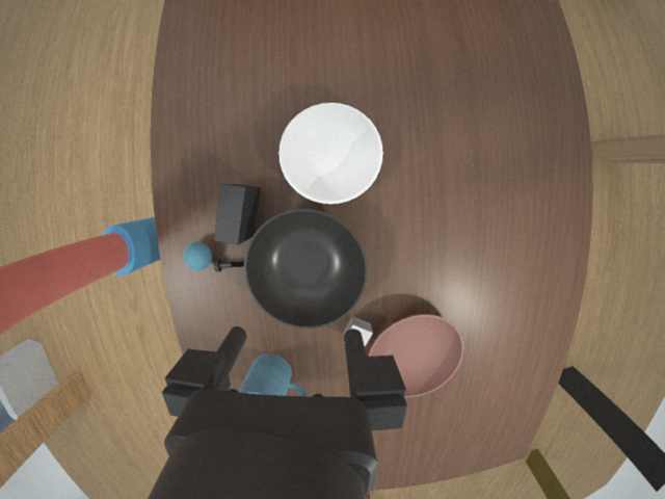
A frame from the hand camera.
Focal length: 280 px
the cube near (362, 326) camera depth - 16 inches
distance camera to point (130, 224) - 16 inches
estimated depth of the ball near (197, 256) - 14 inches
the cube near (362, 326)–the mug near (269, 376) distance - 6 inches
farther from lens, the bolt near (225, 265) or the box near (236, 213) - the bolt
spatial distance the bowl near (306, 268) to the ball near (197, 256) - 6 inches
